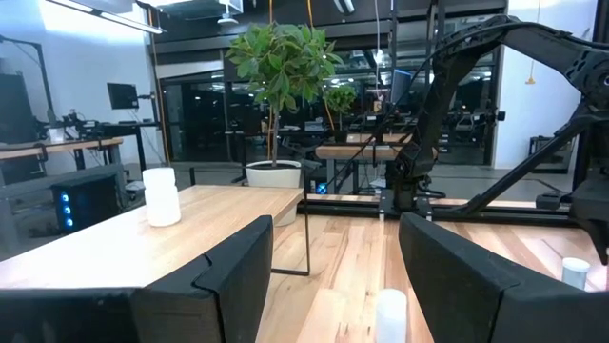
1. Compute the real length of the white bottle at [164, 213].
1. 64mm
2. 94mm
1.
2. Depth reading at the white bottle at [164, 213]?
1. 212mm
2. 333mm
2.
